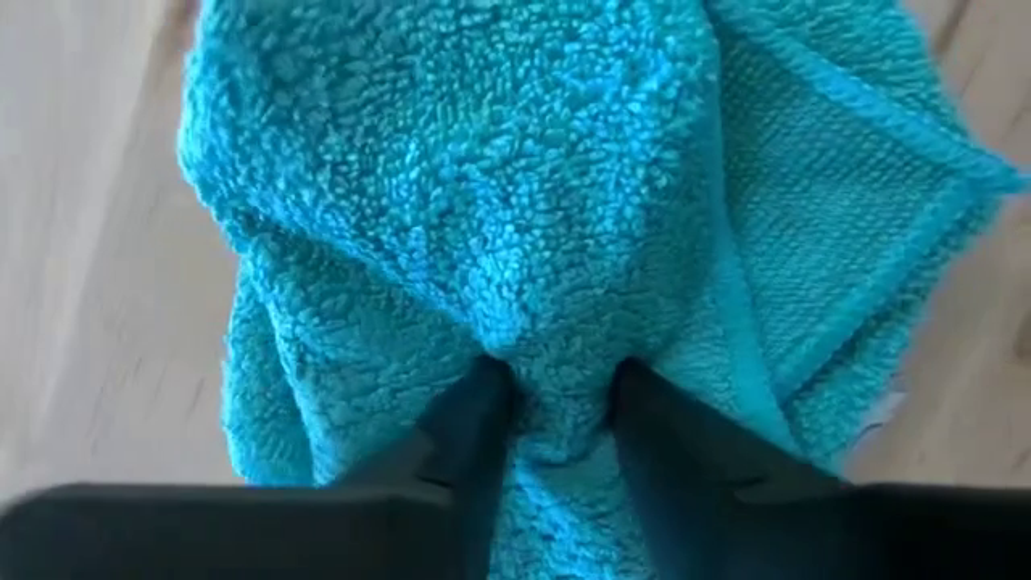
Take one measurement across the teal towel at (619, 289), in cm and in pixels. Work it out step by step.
Physical size ≈ 12.9 cm
Opposite edges: (239, 289), (928, 289)
Size in pixels = 928 − 239 = 689 px
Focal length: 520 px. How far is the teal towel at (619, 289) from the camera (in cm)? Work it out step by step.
Distance = focal length × physical size / size in pixels = 520 × 12.9 / 689 = 9.7 cm
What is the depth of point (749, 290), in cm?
9.9
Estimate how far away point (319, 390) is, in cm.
10.0
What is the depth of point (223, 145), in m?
0.09
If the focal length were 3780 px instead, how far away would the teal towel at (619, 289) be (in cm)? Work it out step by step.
Distance = focal length × physical size / size in pixels = 3780 × 12.9 / 689 = 70.8 cm
